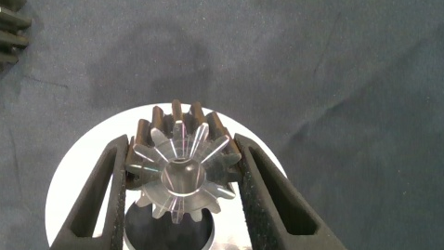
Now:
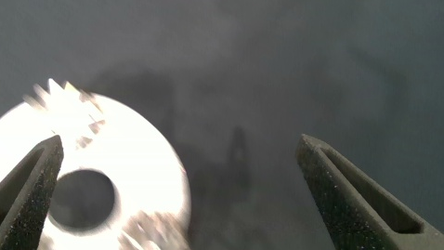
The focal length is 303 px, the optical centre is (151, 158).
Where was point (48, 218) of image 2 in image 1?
[125, 242]
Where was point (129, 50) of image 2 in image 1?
[255, 50]
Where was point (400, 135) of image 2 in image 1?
out of view
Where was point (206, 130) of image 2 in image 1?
[335, 159]
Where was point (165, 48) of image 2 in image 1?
[303, 51]
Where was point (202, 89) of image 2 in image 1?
[339, 108]
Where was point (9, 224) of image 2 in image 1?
on the gripper
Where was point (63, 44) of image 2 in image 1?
[173, 34]
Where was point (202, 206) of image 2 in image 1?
hidden
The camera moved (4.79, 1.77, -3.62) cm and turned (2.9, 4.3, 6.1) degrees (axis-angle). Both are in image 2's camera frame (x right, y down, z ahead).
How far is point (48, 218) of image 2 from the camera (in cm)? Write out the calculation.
In image 1: (125, 242)
Lens distortion: small
With the camera's turn undone = (125, 242) rotated by (-2.9, -4.3, -6.1) degrees = (112, 263)
Shift in x = 112 − 48 = 64 px
Pixels from centre = 112 − 151 = -39 px
Depth = (focal length × move right − pixels from centre × move ahead) / shift = (303 × 4.79 − (-39) × (-3.62)) / 64 = (1451.37 − 141.18) / 64 = 1310.19 / 64 = 20.5 cm
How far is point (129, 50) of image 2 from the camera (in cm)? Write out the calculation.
In image 1: (255, 50)
Lens distortion: small
With the camera's turn undone = (255, 50) rotated by (-2.9, -4.3, -6.1) degrees = (218, 60)
Shift in x = 218 − 129 = 89 px
Pixels from centre = 218 − 151 = 67 px
Depth = (focal length × move right − pixels from centre × move ahead) / shift = (303 × 4.79 − 67 × (-3.62)) / 89 = (1451.37 − (-242.54)) / 89 = 1693.91 / 89 = 19.0 cm
